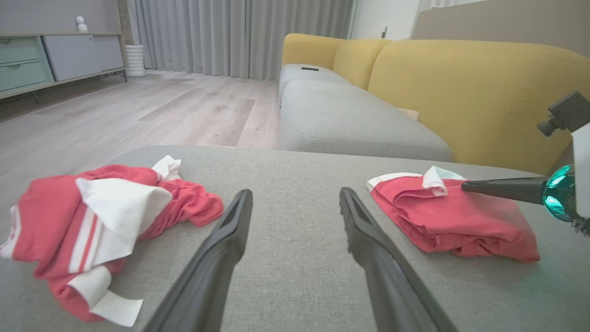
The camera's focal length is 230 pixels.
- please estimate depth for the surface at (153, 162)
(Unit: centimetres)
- 40.5 cm, roughly.
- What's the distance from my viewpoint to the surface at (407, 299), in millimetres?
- Its depth is about 55 mm.
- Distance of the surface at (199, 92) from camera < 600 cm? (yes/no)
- yes
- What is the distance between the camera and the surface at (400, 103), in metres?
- I'd estimate 1.200 m.
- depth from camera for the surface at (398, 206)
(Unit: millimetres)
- I'd estimate 297 mm.
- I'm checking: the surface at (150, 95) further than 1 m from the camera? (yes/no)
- yes
